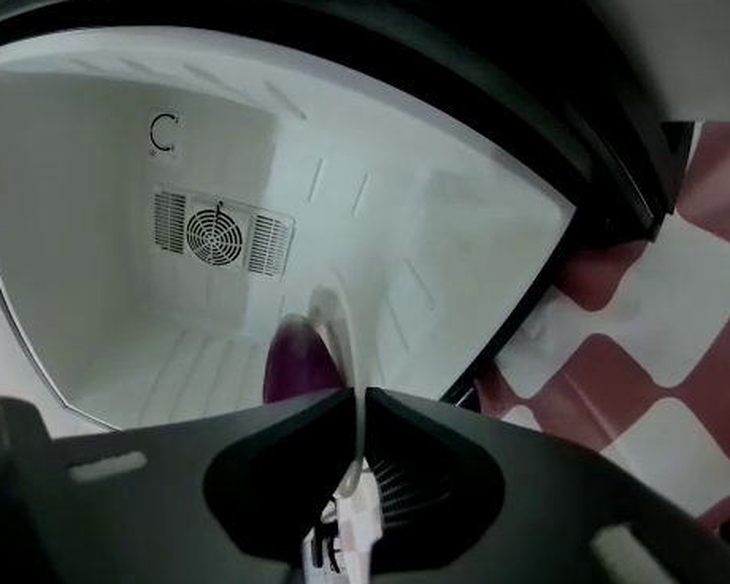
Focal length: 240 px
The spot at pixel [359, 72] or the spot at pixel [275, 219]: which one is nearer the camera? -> spot at pixel [359, 72]
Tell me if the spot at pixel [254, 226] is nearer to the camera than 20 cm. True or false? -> False.
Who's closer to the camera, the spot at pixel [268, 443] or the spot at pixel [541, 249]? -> spot at pixel [268, 443]
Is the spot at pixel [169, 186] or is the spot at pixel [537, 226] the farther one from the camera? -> spot at pixel [169, 186]
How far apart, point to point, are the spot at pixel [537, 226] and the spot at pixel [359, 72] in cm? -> 13.9
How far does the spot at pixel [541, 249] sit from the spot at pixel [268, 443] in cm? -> 17.9
